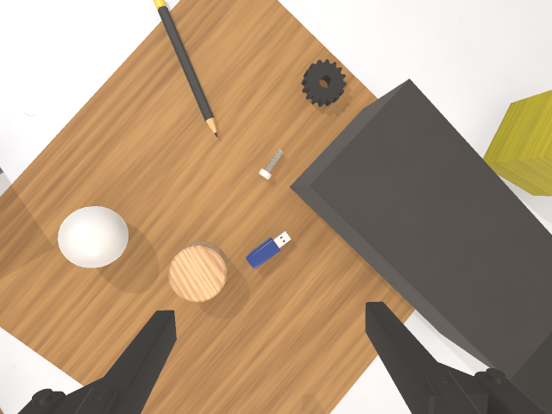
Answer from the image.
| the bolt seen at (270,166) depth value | 25.3 centimetres |
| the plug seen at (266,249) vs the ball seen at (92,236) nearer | the ball |
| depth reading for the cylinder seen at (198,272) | 23.0 centimetres |
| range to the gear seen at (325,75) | 25.1 centimetres |
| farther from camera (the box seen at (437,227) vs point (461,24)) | point (461,24) |
